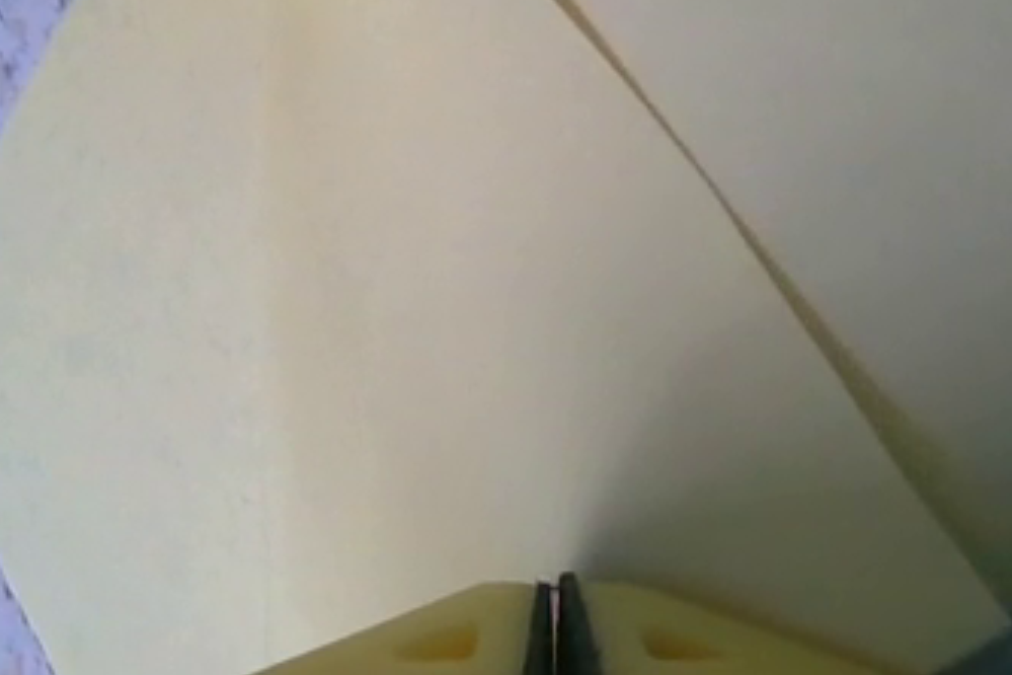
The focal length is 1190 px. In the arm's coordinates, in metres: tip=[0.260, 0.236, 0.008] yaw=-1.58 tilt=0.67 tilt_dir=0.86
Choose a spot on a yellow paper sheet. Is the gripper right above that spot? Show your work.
Yellow paper sheet: at (332, 308)
Where the gripper would land: (577, 630)
Offset right in the image ≈ -0.025 m
Offset up in the image ≈ 0.025 m
Image right, in the arm's axes = (cos(yaw), sin(yaw)) = (cos(-1.58), sin(-1.58)) = (-0.009, -1.000)
Image up, in the arm's axes = (-sin(yaw), cos(yaw)) = (1.000, -0.009)
Move = offset right × image right + offset up × image up = -0.025 × (-0.009, -1.000) + 0.025 × (1.000, -0.009) = (0.025, 0.025) m
New position = tip + move = (0.260, 0.236) + (0.025, 0.025) = (0.285, 0.261) m
Distance to move = √(0.025² + 0.025²) = 0.035 m
Lined up (within 0.02 m)? 0.035 ≥ 0.02, so no
